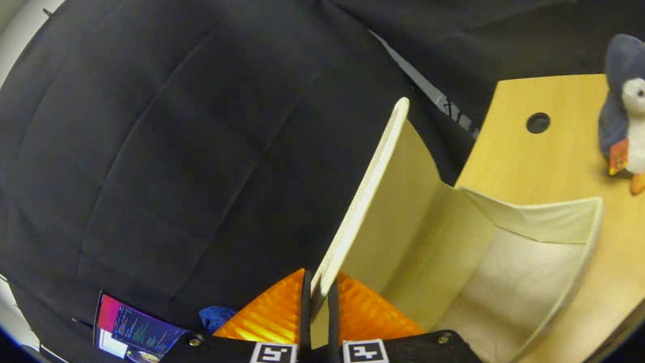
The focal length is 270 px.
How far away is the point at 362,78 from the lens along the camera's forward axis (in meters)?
0.760

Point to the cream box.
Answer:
(506, 267)

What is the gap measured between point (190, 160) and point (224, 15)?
0.485 meters

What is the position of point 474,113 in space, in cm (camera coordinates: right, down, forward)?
(57.3, -28.2, 86.2)

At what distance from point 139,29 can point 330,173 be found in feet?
2.517

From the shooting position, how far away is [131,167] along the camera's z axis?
0.598 metres

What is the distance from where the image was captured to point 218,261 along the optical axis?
738 millimetres

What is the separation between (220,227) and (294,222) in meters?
0.220

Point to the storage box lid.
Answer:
(360, 201)

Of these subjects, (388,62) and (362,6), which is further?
(388,62)

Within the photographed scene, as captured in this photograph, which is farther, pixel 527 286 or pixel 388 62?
pixel 388 62

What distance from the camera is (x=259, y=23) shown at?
24.40 inches

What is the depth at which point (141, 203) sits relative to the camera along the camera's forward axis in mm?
628

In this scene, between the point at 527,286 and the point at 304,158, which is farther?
the point at 304,158

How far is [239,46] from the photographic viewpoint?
621mm

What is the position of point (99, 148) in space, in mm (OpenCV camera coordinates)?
(-622, -90, 552)

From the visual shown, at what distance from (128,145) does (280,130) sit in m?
0.437

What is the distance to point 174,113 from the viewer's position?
610 mm

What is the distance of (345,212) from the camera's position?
0.837 metres
